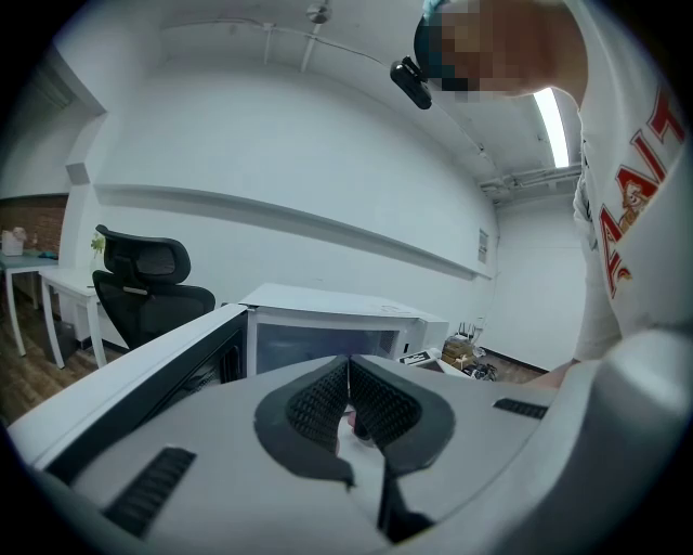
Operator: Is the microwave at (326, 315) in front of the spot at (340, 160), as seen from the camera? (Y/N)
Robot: Y
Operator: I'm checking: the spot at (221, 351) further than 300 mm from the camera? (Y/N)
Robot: N
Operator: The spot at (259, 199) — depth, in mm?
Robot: approximately 1022 mm
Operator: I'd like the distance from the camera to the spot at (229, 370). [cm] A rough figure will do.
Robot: approximately 17 cm
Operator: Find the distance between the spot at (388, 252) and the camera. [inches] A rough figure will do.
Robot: approximately 66 in
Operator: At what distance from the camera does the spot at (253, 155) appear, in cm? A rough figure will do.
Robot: approximately 96 cm
